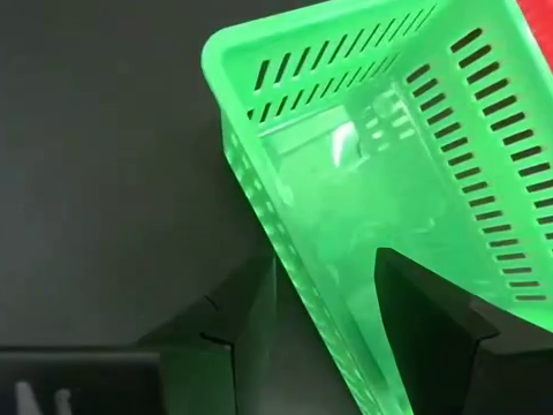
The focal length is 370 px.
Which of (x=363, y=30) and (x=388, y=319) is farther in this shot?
(x=363, y=30)

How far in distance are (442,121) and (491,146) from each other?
0.080ft

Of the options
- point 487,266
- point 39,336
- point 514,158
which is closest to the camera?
point 39,336

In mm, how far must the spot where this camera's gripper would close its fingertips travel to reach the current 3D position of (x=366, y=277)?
53

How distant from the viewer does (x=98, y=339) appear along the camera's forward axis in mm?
124

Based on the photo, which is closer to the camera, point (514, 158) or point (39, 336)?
point (39, 336)

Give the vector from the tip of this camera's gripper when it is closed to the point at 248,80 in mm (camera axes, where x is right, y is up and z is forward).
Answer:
(-26, 55, 1)

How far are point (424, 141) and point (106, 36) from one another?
14.0 cm

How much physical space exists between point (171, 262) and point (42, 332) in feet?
0.141

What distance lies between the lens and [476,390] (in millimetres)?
58

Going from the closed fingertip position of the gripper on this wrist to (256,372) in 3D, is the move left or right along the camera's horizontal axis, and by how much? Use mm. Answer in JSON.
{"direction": "left", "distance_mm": 22}

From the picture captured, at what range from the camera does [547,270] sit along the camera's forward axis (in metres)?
0.149

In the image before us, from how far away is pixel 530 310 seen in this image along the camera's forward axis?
157 mm

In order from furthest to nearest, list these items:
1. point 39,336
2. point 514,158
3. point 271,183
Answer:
point 514,158, point 39,336, point 271,183

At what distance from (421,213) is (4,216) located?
6.20 inches

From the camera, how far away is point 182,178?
14.0cm

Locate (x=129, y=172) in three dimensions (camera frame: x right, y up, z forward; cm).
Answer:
(-5.1, 1.2, 13.5)

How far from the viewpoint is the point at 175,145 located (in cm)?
14.2

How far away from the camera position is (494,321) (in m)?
0.064

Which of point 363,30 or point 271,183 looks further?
point 363,30

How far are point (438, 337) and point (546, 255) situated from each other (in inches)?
4.38

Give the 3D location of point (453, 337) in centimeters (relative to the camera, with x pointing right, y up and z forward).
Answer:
(3.1, -2.3, 6.5)

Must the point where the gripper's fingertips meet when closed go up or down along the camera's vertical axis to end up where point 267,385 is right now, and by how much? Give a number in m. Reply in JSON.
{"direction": "down", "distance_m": 0.047}

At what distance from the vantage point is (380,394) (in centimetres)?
9.3

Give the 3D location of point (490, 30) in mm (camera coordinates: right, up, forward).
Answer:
(77, 64, 129)

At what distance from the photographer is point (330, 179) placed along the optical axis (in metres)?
0.158
